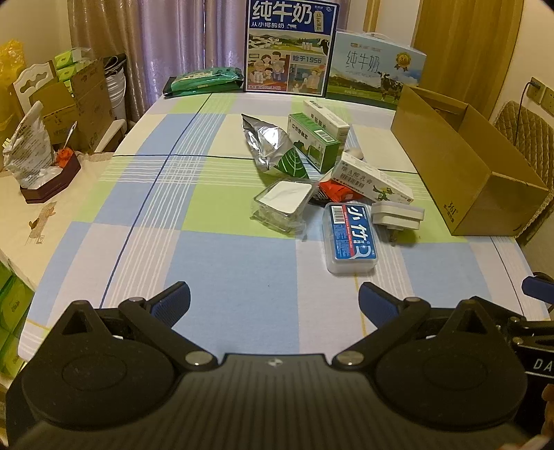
| range to the point at (x=497, y=226) | 0.330 m |
| depth to the point at (x=322, y=47) | 0.543 m |
| the point at (x=158, y=207) z distance from camera | 0.344 m |
| nearest pick (the point at (x=210, y=257), the point at (x=407, y=333)) | the point at (x=407, y=333) |
| closer one (the point at (x=100, y=252), the point at (x=94, y=203)) | the point at (x=100, y=252) |
| Distance (the point at (x=100, y=252), the point at (x=407, y=333)) | 0.342 m |
